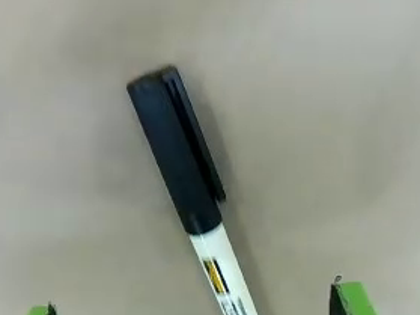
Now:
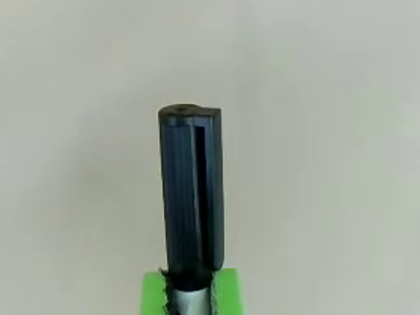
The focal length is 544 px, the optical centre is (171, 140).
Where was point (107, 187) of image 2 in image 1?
[80, 262]
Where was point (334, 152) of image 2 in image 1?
[409, 264]
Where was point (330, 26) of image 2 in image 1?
out of view
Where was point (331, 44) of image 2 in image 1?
out of view
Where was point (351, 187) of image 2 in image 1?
[418, 308]
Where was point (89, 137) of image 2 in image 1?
[62, 192]
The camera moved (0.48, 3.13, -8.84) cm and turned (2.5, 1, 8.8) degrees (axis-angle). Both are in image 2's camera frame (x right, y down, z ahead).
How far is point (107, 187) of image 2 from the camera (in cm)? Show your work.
In image 1: (80, 262)
Lens distortion: small
With the camera's turn undone = (80, 262) rotated by (-2.5, -1, -8.8) degrees = (91, 301)
Disparity in y = 301 - 187 = 114 px
Pixels from centre = 301 - 140 = 161 px
Depth = (focal length * move down - pixels from centre * move ahead) / disparity = (544 * 3.13 - 161 * (-8.84)) / 114 = (1702.72 - (-1423.24)) / 114 = 3125.96 / 114 = 27.4 cm
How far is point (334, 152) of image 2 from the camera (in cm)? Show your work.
In image 1: (409, 264)
Lens distortion: too large to triangulate
Estimated depth ~ 26.2 cm
